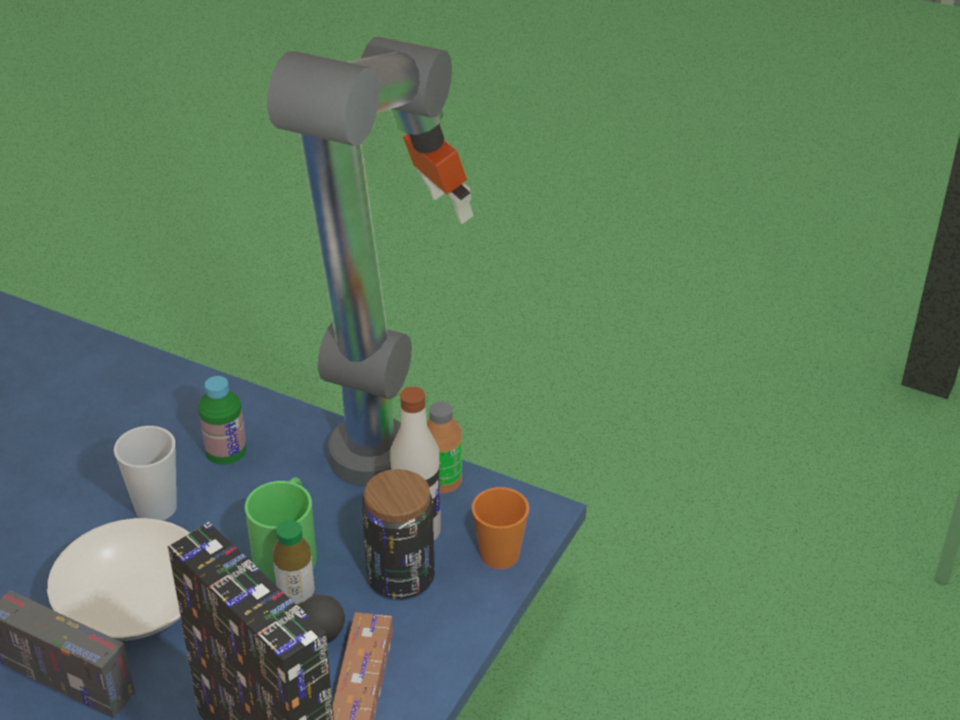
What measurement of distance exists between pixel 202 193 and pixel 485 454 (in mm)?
1182

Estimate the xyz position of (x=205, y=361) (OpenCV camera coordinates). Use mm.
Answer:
(-603, 3, 3427)

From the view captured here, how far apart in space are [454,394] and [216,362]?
21.02 inches

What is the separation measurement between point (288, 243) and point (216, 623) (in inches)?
88.33

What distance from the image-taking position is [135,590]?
75.81 inches

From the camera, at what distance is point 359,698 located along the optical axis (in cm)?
176.2

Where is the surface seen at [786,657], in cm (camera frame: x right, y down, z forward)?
(55.0, 53.4, 280.4)

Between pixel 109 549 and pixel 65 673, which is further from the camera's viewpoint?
pixel 109 549

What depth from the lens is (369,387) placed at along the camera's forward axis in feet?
6.443

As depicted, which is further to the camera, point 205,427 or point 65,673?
point 205,427

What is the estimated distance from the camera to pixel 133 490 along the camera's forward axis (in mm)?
1980

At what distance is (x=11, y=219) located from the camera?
3837 mm

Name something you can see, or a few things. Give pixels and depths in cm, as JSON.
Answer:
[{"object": "jar", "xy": [398, 534], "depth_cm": 183.9}, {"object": "mug", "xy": [273, 511], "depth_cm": 196.4}]

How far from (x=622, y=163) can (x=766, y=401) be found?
3.128ft

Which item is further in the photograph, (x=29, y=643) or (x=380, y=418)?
(x=380, y=418)

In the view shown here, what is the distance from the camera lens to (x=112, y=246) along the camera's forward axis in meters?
3.753

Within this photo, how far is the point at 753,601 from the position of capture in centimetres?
290.4

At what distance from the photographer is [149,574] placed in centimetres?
194.5
